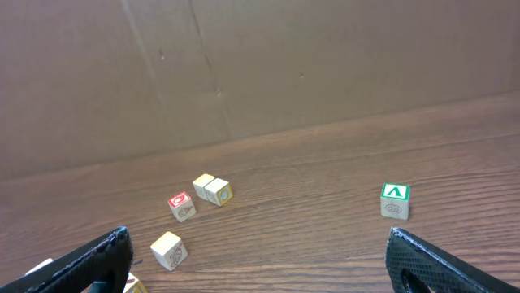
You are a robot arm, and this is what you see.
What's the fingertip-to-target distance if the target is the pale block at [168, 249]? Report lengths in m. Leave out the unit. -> 0.270
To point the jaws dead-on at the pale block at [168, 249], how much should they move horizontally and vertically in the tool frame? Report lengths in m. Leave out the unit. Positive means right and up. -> (-0.111, -0.180)
